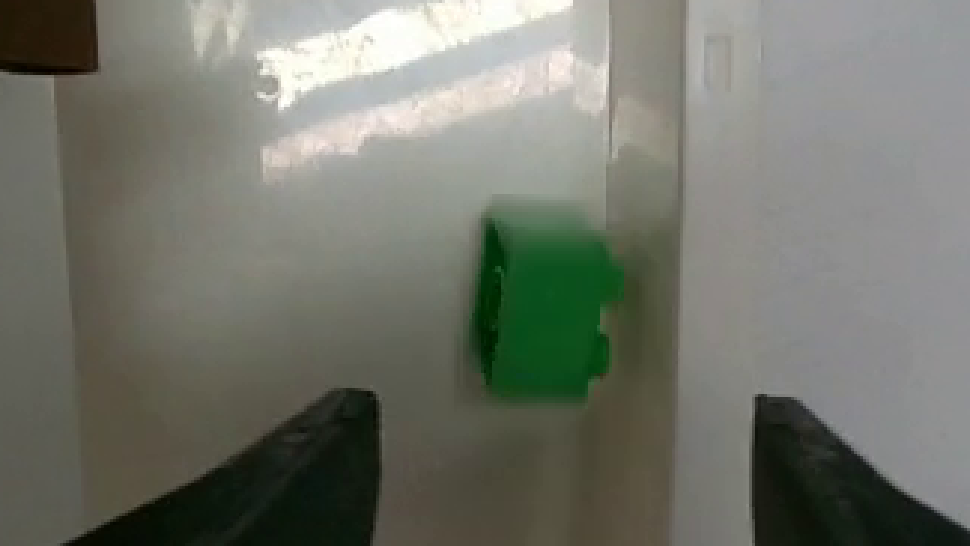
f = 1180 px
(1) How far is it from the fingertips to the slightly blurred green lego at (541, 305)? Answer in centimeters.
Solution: 9.3 cm
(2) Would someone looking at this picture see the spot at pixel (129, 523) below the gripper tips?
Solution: yes
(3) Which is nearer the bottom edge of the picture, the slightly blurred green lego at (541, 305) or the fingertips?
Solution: the fingertips
